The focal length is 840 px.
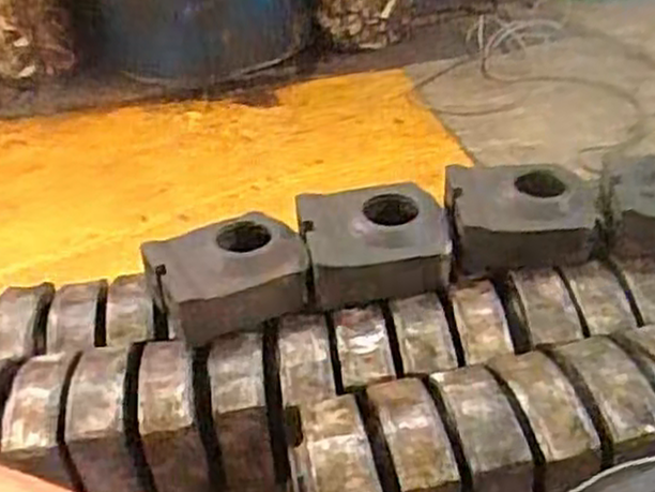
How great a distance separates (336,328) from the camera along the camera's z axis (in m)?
1.044

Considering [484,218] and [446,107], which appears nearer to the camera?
[484,218]

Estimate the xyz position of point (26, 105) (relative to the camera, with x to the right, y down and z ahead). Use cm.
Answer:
(-91.8, -42.8, 261.4)

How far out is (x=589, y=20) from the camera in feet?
8.116

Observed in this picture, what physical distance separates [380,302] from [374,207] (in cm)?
13.5

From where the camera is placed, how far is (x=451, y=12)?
2562 millimetres

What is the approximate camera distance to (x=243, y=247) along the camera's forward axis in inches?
42.76

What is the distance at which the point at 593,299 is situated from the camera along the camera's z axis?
3.414ft

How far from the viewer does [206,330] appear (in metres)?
1.074

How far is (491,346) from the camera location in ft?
3.261

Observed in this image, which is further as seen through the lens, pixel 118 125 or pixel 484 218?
pixel 118 125

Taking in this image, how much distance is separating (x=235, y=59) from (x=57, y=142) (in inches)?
21.64

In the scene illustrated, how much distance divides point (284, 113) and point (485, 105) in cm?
50.3

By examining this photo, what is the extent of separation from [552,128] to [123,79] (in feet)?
4.204

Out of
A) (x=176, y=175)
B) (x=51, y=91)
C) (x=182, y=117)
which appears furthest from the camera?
(x=51, y=91)

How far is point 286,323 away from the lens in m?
1.077

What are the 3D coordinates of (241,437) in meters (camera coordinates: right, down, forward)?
(-0.098, 0.219, 0.967)

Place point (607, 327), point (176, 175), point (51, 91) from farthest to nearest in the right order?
point (51, 91), point (176, 175), point (607, 327)

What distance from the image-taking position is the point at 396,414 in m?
0.906

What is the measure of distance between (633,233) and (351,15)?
5.077 feet

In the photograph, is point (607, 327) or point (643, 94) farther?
point (643, 94)

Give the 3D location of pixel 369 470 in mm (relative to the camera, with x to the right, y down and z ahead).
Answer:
(43, 227, 849)

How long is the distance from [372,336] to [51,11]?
1869 millimetres
